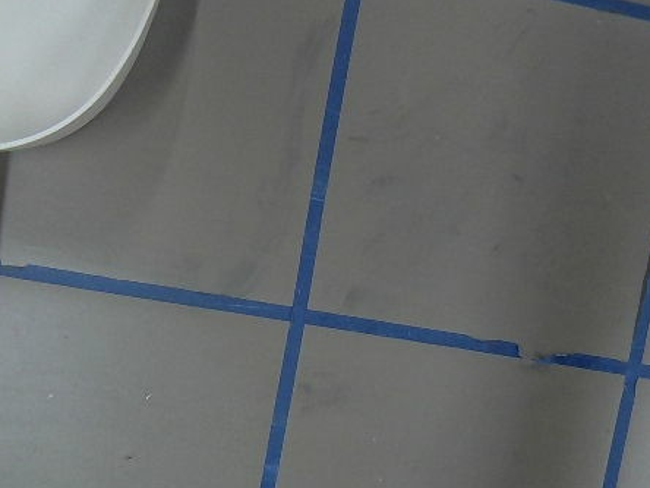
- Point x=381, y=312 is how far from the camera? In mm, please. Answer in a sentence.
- Seen from the camera, point x=381, y=312 lies at a depth of 446 millimeters.
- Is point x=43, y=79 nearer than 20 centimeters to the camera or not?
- no
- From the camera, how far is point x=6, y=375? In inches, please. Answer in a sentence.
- Point x=6, y=375 appears at a camera distance of 16.7 inches.
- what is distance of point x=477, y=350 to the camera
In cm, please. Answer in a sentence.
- Looking through the camera, point x=477, y=350 is about 45.4 centimeters away.
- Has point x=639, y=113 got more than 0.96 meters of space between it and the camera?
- no
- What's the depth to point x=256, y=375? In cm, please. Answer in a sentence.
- The depth of point x=256, y=375 is 43.9 centimeters.
